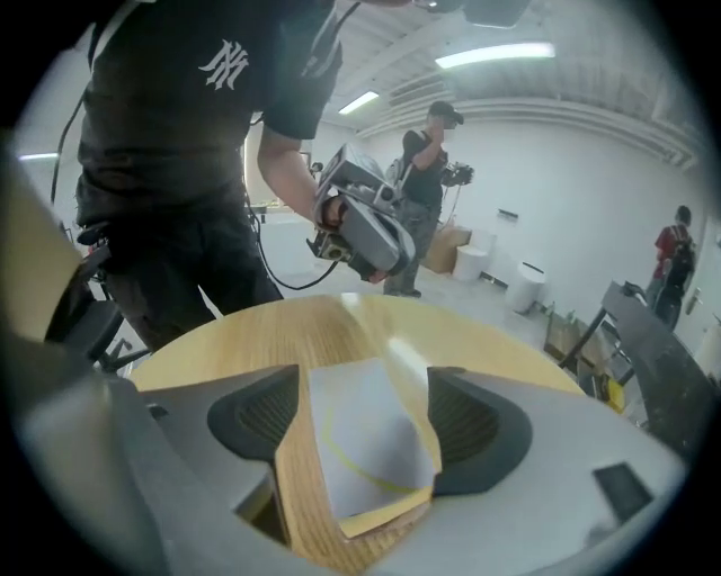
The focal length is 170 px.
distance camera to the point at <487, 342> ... 22.6 centimetres
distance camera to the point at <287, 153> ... 29.3 centimetres
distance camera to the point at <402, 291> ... 161.8 centimetres
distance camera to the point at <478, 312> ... 160.6 centimetres
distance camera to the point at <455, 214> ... 263.5 centimetres
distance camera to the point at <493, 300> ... 184.2 centimetres
